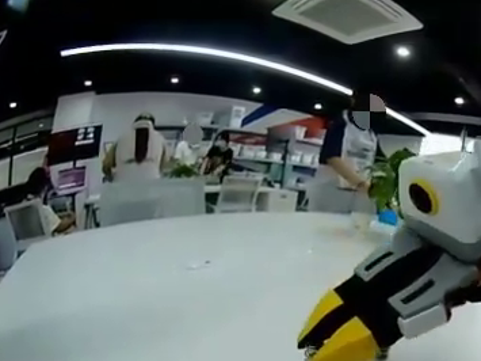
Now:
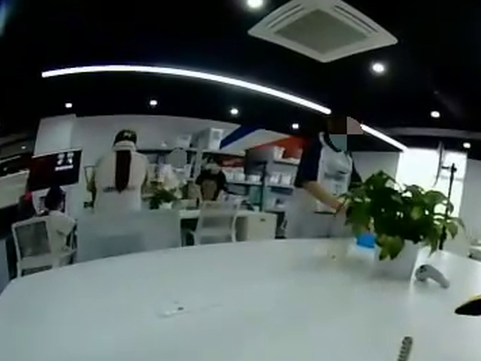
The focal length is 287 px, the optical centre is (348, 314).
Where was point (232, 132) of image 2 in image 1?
[254, 110]
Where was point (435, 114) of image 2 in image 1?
[459, 101]
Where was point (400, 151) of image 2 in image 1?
[423, 135]
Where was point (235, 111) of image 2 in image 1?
[257, 90]
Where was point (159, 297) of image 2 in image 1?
[183, 254]
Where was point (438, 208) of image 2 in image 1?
hidden
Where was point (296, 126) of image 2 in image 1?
[318, 107]
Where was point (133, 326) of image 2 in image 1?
[157, 276]
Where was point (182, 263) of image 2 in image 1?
[205, 228]
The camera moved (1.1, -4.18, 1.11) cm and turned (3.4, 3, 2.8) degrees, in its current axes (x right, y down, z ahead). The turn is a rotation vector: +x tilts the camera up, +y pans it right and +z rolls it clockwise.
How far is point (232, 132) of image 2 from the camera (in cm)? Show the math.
In image 1: (254, 110)
Lens distortion: too large to triangulate
Estimated depth ~ 411.6 cm
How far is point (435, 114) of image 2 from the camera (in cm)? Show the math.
In image 1: (459, 101)
Lens distortion: too large to triangulate
Estimated depth ~ 393.4 cm
